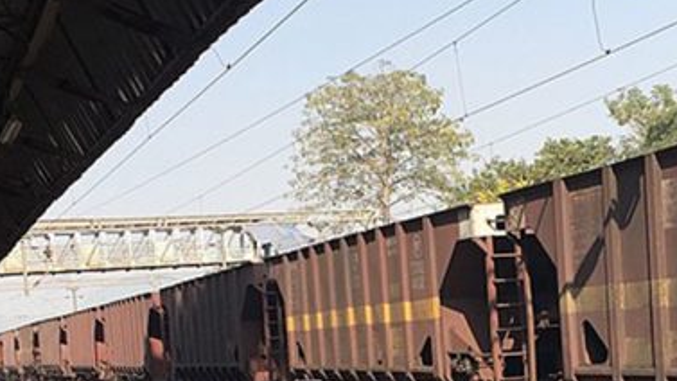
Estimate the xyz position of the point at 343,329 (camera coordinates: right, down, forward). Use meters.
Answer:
(0.08, 1.93, 13.97)

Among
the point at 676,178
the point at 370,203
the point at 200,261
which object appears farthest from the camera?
the point at 200,261

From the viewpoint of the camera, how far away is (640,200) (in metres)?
8.49

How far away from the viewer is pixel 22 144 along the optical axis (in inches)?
466

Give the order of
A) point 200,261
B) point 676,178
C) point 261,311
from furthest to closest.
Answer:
point 200,261 > point 261,311 > point 676,178

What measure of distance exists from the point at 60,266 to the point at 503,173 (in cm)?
2881

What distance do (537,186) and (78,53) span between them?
4421mm

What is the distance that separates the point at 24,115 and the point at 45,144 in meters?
0.85

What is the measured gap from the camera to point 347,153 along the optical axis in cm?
4599

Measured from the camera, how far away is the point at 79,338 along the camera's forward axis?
1346 inches

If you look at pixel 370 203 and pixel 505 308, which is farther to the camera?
pixel 370 203

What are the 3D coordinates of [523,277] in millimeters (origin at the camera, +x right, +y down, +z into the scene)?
(1936, 909, 10424)

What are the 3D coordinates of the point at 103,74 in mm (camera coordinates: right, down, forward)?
(-2053, -1006, 9259)

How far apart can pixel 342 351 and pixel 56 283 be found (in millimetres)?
46856

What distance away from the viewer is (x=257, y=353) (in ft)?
59.0

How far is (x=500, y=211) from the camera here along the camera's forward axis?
35.1ft

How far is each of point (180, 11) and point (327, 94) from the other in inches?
1503

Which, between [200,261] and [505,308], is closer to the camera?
[505,308]

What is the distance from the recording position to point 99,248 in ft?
190

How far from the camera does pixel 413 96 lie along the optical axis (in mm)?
44668

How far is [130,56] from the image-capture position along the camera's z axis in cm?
870

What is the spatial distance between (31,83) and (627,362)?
20.1ft

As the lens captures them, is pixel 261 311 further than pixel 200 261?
No
